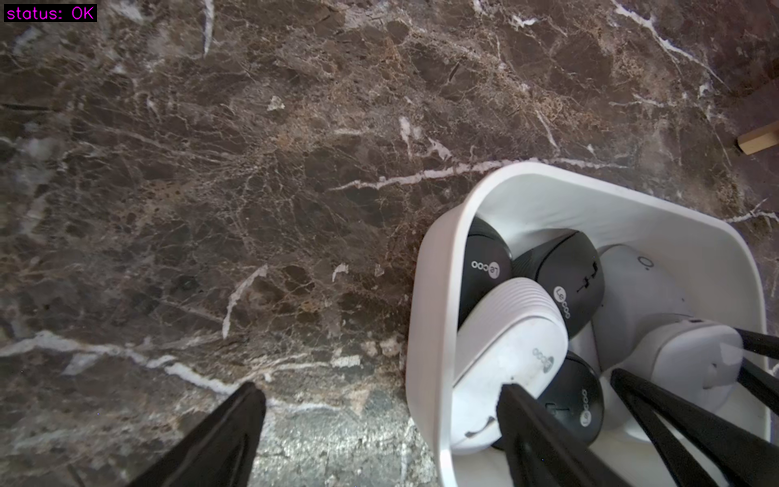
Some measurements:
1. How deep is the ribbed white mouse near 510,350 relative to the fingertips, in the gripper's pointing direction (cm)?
3.1
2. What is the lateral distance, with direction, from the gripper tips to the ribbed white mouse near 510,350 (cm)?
right 6.1
